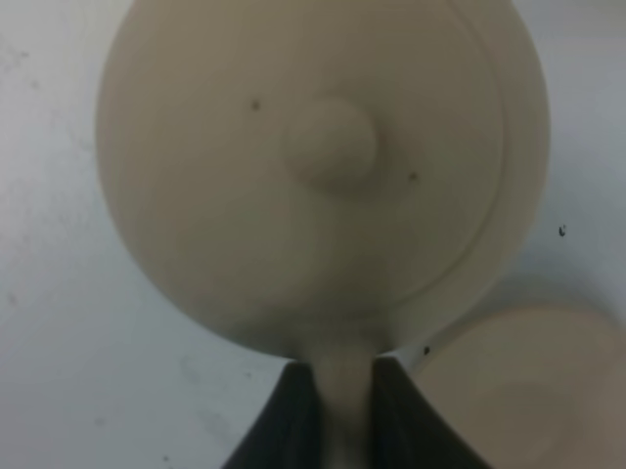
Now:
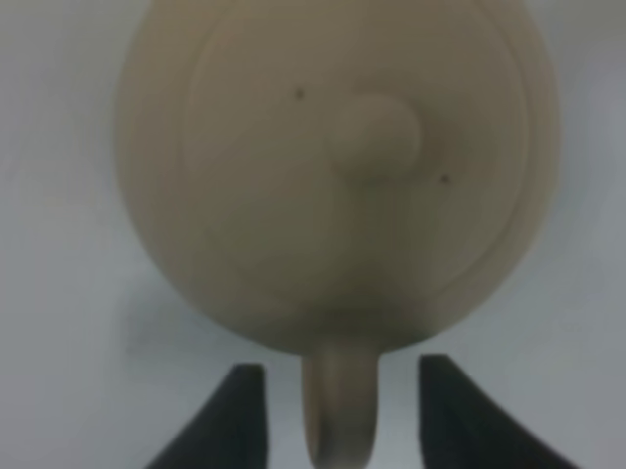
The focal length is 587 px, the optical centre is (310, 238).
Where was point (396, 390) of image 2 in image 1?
out of view
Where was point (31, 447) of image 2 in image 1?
out of view
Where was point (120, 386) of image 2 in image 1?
out of view
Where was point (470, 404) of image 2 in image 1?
on the gripper
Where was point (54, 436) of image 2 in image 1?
out of view
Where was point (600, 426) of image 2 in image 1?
out of view
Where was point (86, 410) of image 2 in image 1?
out of view
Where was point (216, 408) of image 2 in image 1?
on the gripper
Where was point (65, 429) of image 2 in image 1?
out of view
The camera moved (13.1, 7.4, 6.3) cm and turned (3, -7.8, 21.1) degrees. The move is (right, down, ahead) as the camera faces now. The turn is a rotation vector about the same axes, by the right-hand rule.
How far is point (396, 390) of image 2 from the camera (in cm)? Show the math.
Match in image 1: out of view, so can't triangulate
Depth by eye ≈ 18.4 cm
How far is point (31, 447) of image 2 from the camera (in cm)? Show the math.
Match in image 1: out of view, so can't triangulate
Depth by eye ≈ 17.6 cm
